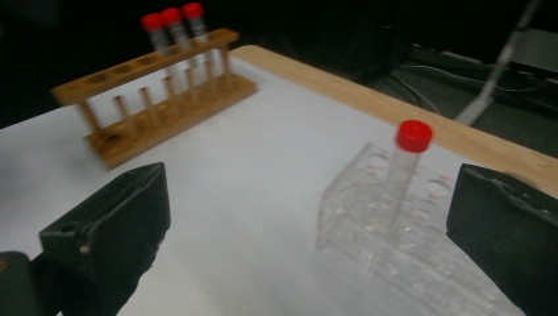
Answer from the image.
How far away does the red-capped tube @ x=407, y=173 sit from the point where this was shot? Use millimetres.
189 millimeters.
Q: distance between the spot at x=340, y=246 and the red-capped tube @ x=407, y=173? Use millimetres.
94 millimeters.
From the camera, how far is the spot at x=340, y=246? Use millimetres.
247 millimeters.
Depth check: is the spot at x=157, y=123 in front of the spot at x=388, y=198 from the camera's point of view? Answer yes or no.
No.
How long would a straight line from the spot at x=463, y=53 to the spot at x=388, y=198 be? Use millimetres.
2088 millimeters.
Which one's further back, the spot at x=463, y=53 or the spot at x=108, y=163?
The spot at x=463, y=53.
